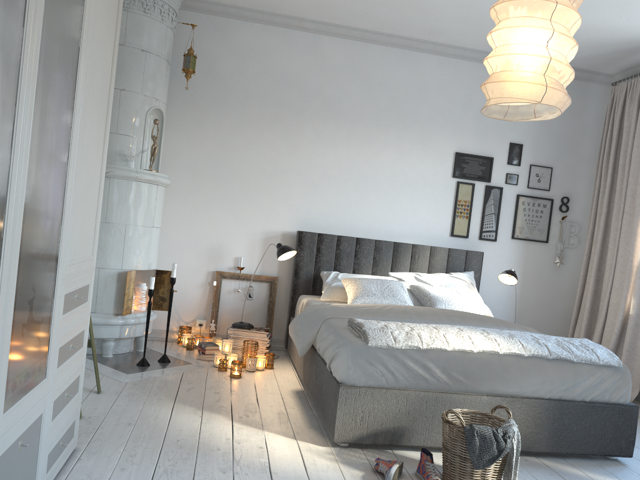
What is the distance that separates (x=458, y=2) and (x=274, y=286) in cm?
264

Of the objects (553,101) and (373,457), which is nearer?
(553,101)

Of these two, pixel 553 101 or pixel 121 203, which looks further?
pixel 121 203

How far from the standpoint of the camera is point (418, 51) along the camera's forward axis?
4.92 m

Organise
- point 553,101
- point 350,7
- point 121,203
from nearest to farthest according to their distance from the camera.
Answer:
1. point 553,101
2. point 121,203
3. point 350,7

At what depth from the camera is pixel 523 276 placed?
17.0 feet

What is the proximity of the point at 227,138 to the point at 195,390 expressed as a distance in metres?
2.22

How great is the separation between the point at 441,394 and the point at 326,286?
5.82 ft

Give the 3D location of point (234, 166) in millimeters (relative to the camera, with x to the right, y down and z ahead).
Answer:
(-724, -710, 4704)

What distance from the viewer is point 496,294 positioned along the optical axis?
16.9 ft

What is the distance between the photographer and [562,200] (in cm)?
520

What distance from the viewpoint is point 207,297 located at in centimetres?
472

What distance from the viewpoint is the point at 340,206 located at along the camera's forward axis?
16.0 ft

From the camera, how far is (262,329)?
4470mm

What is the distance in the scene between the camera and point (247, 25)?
15.3 feet

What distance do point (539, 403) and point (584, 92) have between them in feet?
11.6

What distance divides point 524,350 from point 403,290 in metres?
1.42

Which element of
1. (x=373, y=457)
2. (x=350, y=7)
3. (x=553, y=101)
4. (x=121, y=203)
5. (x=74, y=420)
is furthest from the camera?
(x=350, y=7)

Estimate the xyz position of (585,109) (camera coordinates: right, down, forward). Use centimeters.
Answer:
(251, -133, 522)

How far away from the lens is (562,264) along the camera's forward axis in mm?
5249

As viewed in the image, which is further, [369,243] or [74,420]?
[369,243]

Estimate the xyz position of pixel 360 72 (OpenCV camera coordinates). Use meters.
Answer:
(0.36, -1.56, 4.85)

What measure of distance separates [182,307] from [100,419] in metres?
1.97
